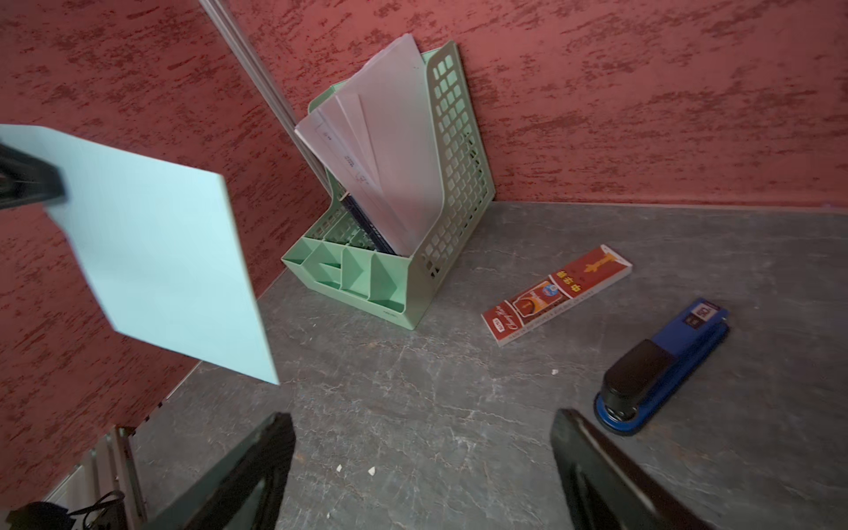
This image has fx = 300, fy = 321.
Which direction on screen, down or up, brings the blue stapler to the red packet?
up
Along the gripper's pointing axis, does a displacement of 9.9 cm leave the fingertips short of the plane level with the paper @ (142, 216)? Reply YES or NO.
NO
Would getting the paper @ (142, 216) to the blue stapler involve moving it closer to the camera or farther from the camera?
farther
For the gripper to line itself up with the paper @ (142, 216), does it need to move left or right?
left
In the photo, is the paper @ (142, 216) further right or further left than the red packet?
left
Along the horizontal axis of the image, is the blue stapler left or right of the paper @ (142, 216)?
right
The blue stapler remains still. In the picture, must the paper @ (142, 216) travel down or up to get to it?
down
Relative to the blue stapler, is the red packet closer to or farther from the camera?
farther
